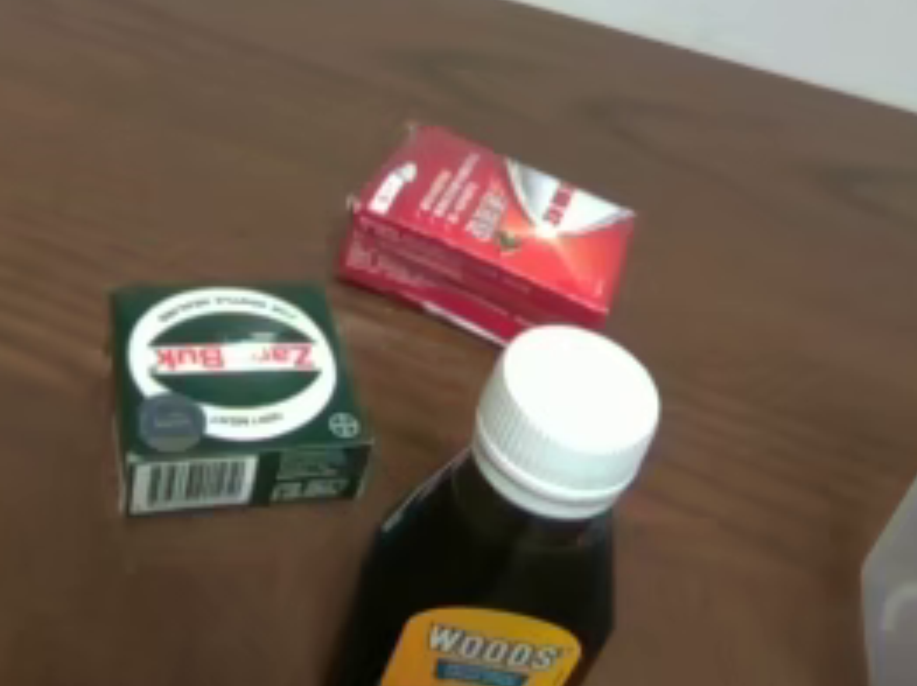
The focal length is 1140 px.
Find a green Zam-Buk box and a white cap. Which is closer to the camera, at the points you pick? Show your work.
Green Zam-Buk box: at (246, 435), depth ≈ 28.6 cm
White cap: at (572, 404), depth ≈ 19.5 cm
Comparison: 19.5 < 28.6
Closer to the camera: white cap
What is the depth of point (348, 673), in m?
0.241
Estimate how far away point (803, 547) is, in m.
0.332
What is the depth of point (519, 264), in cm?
35.5
